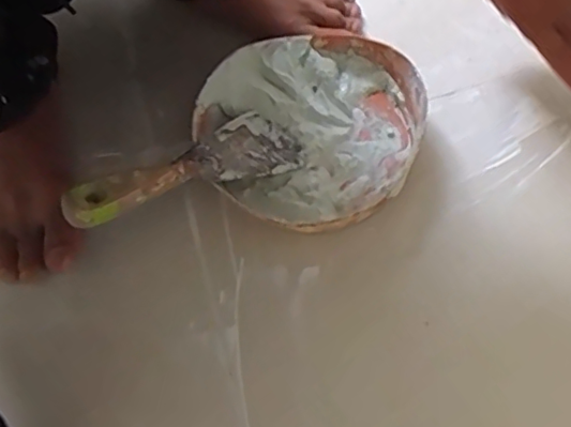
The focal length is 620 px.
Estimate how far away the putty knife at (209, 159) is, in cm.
46.7
